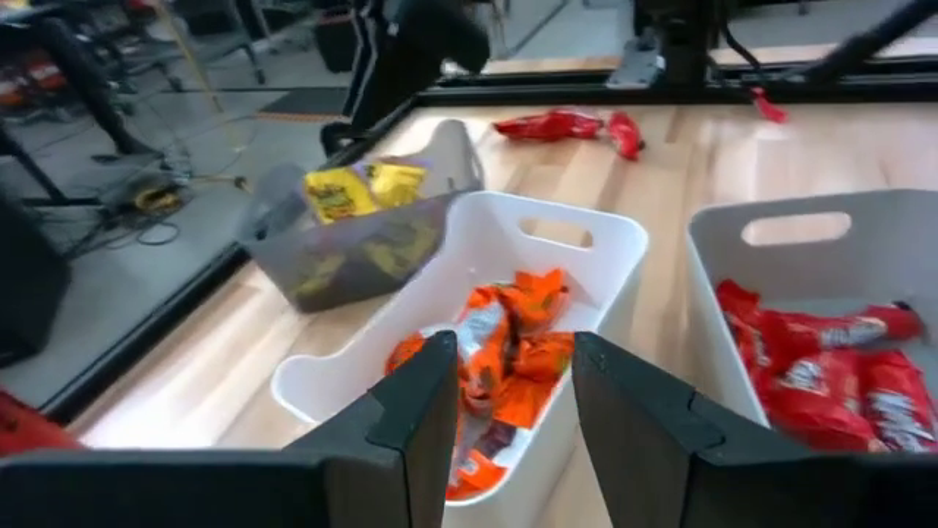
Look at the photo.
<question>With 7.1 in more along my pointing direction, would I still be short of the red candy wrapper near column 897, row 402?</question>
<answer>No.</answer>
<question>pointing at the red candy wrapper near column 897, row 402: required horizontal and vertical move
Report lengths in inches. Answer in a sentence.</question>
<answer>Aiming the tool tip at the red candy wrapper near column 897, row 402 without moving forward requires 7.7 in right and 3.3 in down.</answer>
